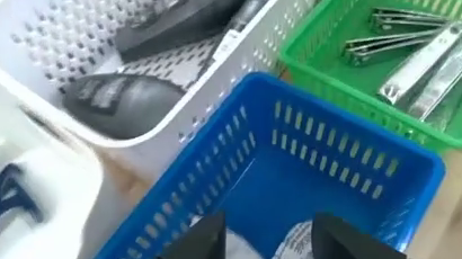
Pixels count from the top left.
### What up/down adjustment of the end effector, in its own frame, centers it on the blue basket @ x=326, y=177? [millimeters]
27 millimetres down

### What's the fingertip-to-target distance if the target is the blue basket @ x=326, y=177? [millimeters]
~127 millimetres

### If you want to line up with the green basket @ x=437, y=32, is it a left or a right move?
right

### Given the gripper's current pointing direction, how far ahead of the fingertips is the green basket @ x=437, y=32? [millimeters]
~174 millimetres

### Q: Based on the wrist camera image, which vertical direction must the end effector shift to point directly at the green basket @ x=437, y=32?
up

